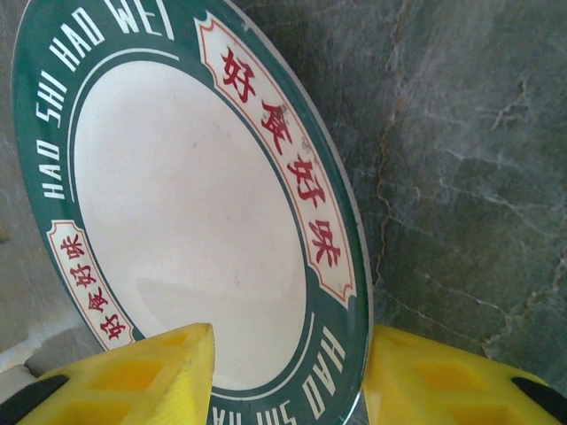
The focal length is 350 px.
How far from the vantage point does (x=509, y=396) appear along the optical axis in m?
0.058

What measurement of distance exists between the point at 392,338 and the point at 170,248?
0.299 feet

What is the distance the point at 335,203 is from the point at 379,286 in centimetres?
3.6

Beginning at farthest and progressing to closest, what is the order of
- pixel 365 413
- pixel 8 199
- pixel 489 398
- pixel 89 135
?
pixel 8 199 → pixel 89 135 → pixel 365 413 → pixel 489 398

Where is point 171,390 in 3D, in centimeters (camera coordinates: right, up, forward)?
(-2.1, -3.3, 6.2)

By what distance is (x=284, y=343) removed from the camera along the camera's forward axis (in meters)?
0.112

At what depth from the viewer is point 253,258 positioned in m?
0.110

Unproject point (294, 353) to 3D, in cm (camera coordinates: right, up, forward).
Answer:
(0.2, -4.6, 10.9)

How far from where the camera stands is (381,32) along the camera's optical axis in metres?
0.077

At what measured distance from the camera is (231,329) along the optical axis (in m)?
0.128

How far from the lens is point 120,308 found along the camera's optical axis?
169mm

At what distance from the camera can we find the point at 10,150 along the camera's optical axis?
0.724 ft

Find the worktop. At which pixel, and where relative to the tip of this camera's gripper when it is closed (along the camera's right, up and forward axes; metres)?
(461,159), offset (0.037, 0.046, -0.018)

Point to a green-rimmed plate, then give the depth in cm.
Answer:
(196, 222), 12.2 cm

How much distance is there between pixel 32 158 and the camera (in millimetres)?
165

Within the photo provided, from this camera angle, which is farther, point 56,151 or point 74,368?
point 56,151

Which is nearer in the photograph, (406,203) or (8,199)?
(406,203)

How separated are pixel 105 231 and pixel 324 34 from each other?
0.440 ft

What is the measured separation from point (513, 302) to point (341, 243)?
4.2 centimetres
